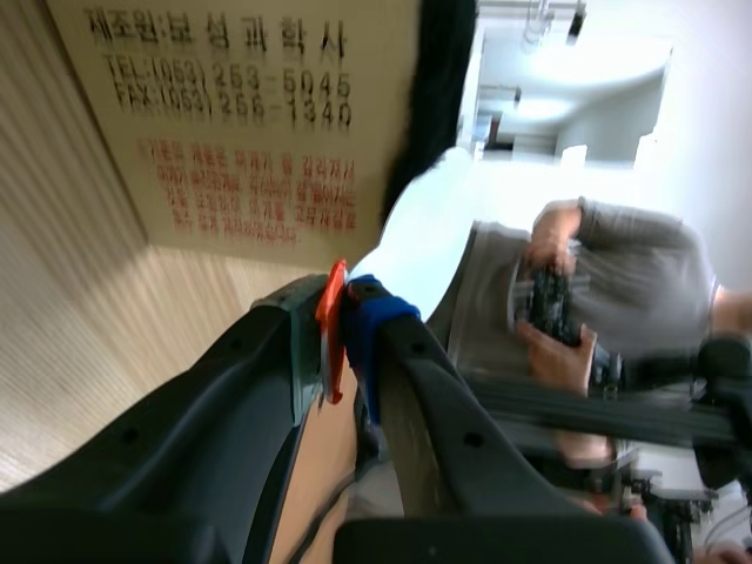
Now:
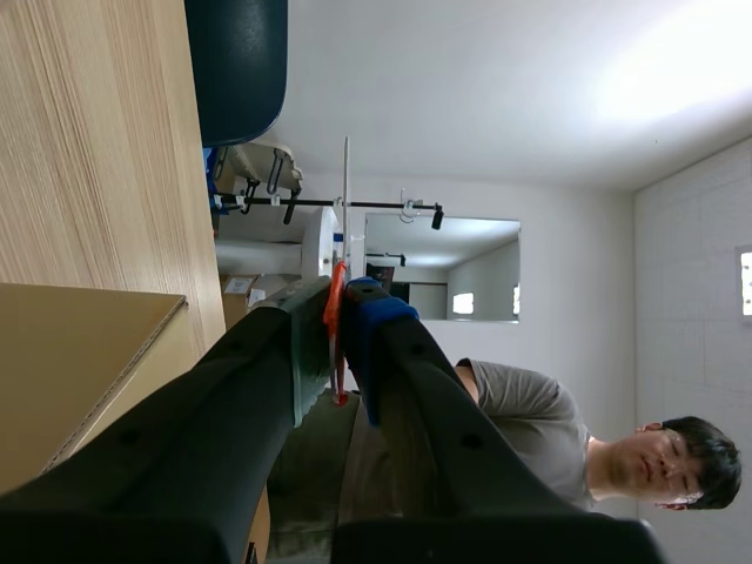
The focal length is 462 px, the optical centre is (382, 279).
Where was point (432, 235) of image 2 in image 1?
[553, 75]
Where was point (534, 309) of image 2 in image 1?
[659, 165]
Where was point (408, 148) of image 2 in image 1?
out of view
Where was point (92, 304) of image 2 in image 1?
out of view
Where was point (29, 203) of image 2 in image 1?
out of view
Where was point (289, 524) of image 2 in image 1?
hidden
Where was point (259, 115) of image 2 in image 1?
out of view
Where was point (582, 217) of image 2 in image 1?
out of view
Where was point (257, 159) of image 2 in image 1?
out of view
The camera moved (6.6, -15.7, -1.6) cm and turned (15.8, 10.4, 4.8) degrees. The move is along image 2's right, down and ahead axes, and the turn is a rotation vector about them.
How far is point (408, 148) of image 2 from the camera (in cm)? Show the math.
Same point in image 1: out of view, so can't triangulate
Depth ≈ 210.0 cm
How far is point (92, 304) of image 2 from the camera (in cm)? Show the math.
Same point in image 1: out of view, so can't triangulate
Depth ≈ 16.9 cm
